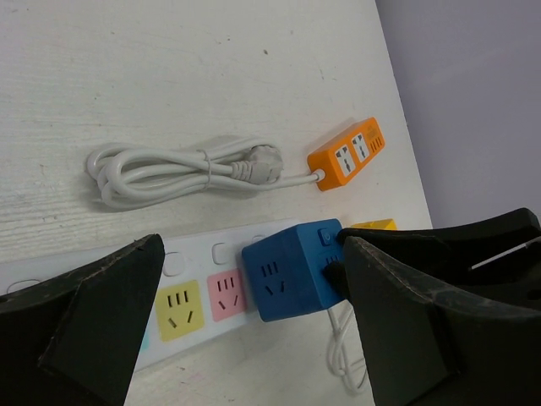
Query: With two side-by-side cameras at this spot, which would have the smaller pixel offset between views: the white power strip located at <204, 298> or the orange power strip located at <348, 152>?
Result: the orange power strip
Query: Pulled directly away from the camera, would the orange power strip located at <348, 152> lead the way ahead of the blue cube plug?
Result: yes
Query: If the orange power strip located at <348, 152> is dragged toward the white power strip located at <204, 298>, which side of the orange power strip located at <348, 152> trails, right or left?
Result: right
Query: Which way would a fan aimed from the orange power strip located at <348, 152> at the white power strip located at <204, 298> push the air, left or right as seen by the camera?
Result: left
